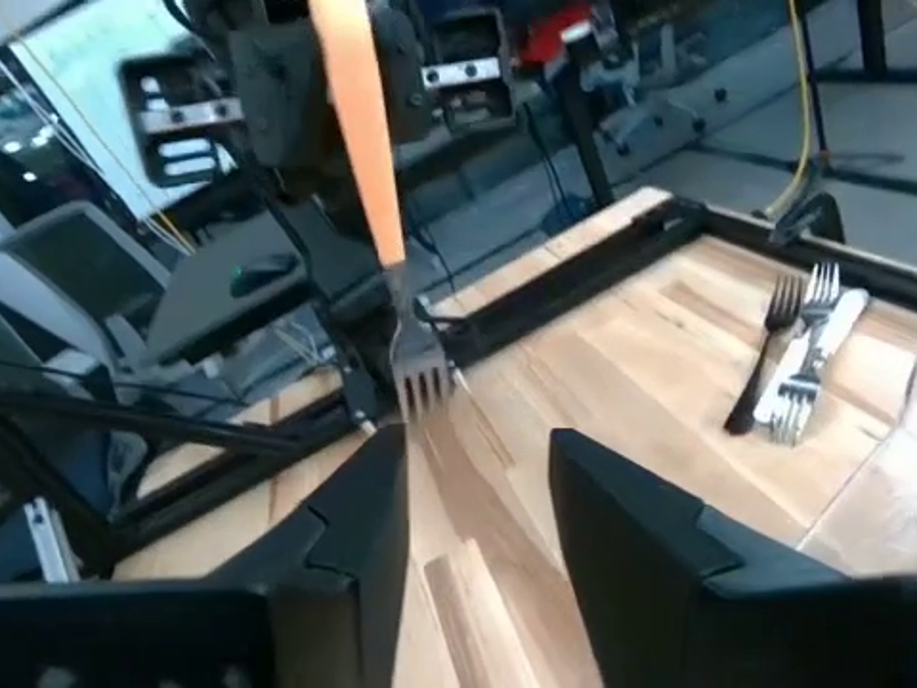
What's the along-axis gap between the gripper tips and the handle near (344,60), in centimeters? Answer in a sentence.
The remaining forward travel before the fingers are even with the handle near (344,60) is 15.1 centimeters.

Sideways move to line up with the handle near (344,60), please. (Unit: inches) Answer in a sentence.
The arm's lateral step to align the jaws with the handle near (344,60) is 1.7 inches to the left.

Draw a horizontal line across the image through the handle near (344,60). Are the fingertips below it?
Yes.

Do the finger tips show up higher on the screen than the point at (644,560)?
Yes.

